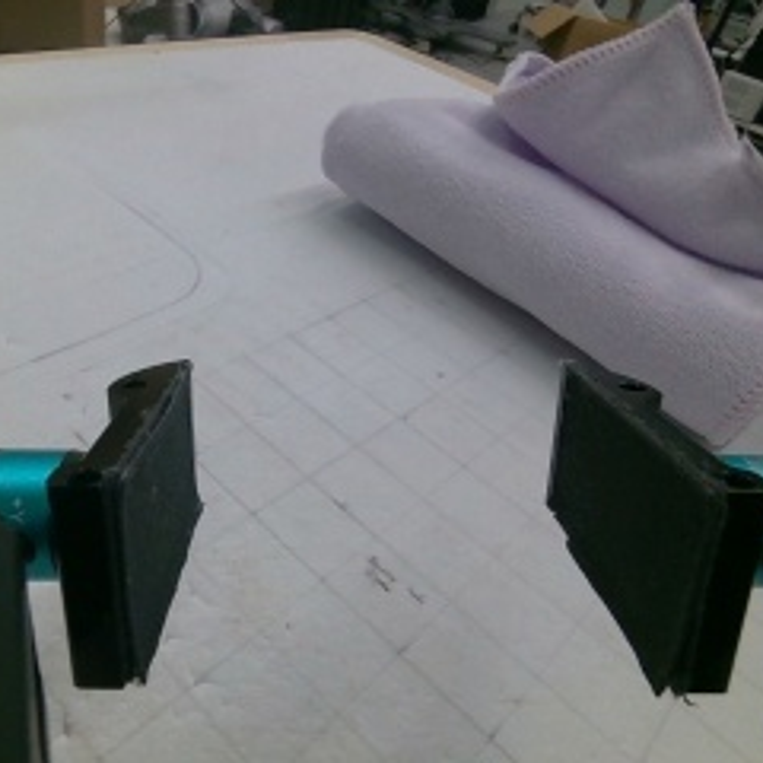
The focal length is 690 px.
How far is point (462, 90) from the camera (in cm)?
49.3
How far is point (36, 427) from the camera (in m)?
0.18
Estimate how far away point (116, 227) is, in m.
0.26
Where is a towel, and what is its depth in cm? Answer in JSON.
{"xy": [586, 192], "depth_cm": 25.2}
